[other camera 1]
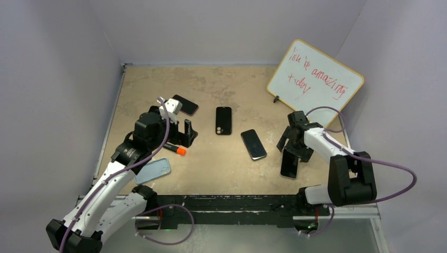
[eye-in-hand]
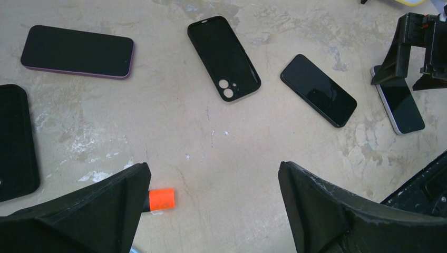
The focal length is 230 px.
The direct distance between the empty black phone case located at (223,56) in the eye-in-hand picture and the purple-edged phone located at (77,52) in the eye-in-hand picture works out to 0.22 m.
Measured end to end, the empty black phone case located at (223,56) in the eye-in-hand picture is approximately 0.15 m.
